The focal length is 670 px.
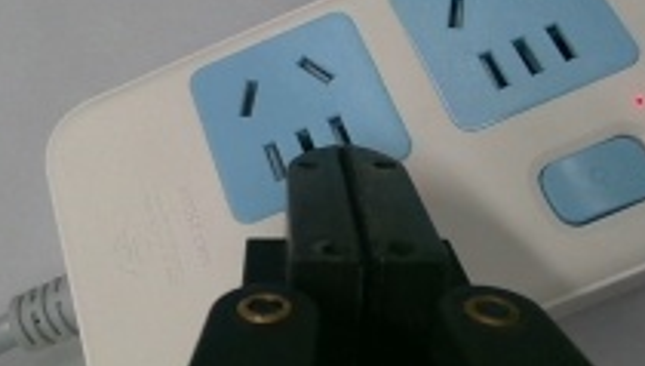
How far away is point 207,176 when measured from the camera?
12.1cm

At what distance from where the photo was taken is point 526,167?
114mm

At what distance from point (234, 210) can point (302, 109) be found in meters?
0.022

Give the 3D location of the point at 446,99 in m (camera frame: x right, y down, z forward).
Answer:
(0.022, -0.015, 0.119)

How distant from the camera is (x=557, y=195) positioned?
0.366ft

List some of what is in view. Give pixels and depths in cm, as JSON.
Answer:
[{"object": "blue rocker switches", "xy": [600, 179], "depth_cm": 11.2}]

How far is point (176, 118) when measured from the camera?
0.413 feet

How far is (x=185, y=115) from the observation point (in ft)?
0.412

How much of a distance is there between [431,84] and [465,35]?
0.038 feet

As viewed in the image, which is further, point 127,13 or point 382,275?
point 127,13

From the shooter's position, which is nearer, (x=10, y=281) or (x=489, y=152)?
(x=489, y=152)

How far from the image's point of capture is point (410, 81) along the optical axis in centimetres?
12.1

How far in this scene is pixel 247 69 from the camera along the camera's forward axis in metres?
0.127

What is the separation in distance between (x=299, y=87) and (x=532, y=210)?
46mm

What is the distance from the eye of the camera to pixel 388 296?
0.077 metres

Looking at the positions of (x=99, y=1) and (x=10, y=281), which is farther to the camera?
(x=99, y=1)

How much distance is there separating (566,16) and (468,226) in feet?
0.141

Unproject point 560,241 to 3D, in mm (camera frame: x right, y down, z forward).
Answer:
(38, 9, 110)
